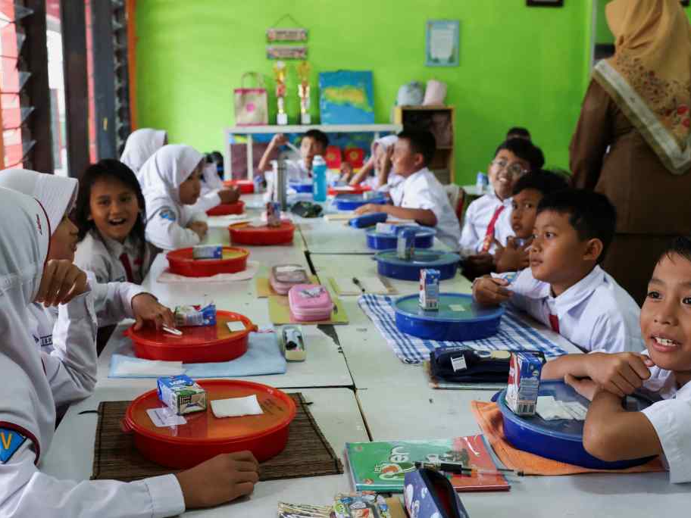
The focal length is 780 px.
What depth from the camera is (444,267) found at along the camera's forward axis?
9.09 feet

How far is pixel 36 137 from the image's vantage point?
4.14 metres

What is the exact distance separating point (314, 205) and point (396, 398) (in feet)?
9.66

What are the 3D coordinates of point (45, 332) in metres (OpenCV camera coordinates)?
(-0.70, 0.17, 1.82)

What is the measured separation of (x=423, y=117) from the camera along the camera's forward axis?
7179mm

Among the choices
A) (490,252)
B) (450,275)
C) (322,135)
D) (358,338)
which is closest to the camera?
(358,338)

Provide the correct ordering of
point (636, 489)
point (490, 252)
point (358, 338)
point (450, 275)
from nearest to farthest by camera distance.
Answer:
1. point (636, 489)
2. point (358, 338)
3. point (450, 275)
4. point (490, 252)

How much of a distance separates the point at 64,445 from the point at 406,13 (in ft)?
21.0

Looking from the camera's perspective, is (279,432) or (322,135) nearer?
(279,432)

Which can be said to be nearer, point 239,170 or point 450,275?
point 450,275

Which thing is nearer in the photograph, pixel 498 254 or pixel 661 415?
pixel 661 415

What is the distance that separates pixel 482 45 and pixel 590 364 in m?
6.23

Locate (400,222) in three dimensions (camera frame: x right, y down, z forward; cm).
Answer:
(27, -18, 391)

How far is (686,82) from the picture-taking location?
9.99 feet

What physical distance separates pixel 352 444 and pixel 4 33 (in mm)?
3414

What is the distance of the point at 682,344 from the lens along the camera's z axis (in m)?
1.39

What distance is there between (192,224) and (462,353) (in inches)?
93.1

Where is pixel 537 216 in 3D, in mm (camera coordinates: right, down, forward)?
(561, -125, 2289)

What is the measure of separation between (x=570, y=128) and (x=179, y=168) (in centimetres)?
478

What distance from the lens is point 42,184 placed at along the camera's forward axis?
6.37ft

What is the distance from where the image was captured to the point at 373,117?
7.21 metres

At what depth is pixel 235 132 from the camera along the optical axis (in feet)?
22.9

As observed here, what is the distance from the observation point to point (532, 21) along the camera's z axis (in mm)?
7259
